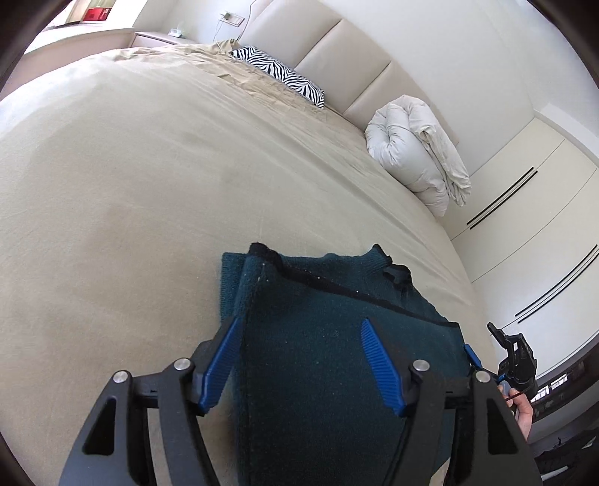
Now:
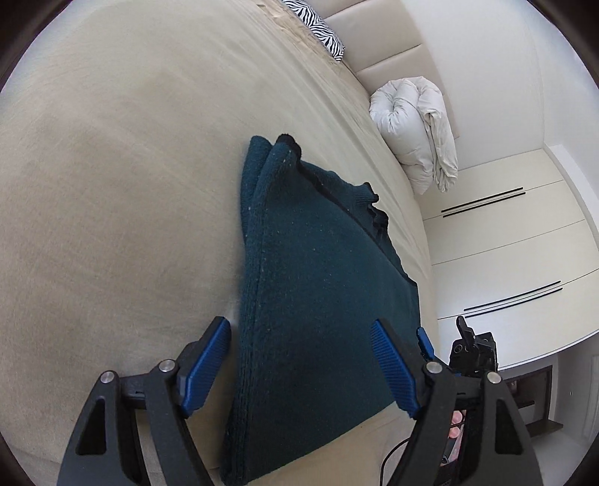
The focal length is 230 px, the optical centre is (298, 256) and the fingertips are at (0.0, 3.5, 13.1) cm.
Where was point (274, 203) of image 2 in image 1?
[257, 331]
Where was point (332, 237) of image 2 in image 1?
[338, 339]
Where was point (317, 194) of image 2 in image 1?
[314, 293]
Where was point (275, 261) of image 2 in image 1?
[266, 400]
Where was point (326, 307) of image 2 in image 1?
[339, 423]
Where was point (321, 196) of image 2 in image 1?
[318, 292]
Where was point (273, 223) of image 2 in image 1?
[258, 357]
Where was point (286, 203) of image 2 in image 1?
[274, 323]
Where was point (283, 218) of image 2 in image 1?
[272, 344]
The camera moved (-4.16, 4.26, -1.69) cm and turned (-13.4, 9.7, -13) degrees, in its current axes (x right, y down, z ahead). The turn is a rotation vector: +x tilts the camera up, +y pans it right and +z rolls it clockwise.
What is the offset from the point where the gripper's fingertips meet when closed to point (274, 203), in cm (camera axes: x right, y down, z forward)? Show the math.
In image 1: (257, 331)
Lens distortion: small
Without the rotation = (257, 331) rotated by (13.4, -9.7, 13) degrees = (208, 262)
Disparity in x = 208 - 274 = -66 px
Pixels from centre = 208 - 298 = -90 px
Depth = (focal length * move right - pixels from centre * move ahead) / disparity = (230 * (-4.16) - (-90) * (-1.69)) / (-66) = (-956.8 - 152.1) / (-66) = -1108.9 / (-66) = 16.8 cm
Right of the camera = (x - centre x) * depth / focal length = (274 - 298) * 16.8 / 230 = -1.8 cm
Down from the camera = (y - centre y) * depth / focal length = (203 - 256) * 16.8 / 230 = -3.9 cm
From the fingertips = (right, down, depth) - fingertips = (-1.8, -3.9, 16.8) - (0.0, 3.5, 13.1) = (-1.8, -7.4, 3.7) cm
Between the fingers? no
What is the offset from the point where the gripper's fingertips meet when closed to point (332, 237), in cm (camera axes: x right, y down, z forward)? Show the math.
In image 1: (338, 339)
Lens distortion: small
Without the rotation = (338, 339) rotated by (13.4, -9.7, 13) degrees = (285, 284)
Disparity in x = 285 - 332 = -47 px
Pixels from centre = 285 - 298 = -13 px
Depth = (focal length * move right - pixels from centre * move ahead) / disparity = (230 * (-4.16) - (-13) * (-1.69)) / (-47) = (-956.8 - 21.97) / (-47) = -978.77 / (-47) = 20.8 cm
Right of the camera = (x - centre x) * depth / focal length = (332 - 298) * 20.8 / 230 = 3.1 cm
Down from the camera = (y - centre y) * depth / focal length = (237 - 256) * 20.8 / 230 = -1.7 cm
From the fingertips = (right, down, depth) - fingertips = (3.1, -1.7, 20.8) - (0.0, 3.5, 13.1) = (3.1, -5.2, 7.7) cm
Between the fingers? no
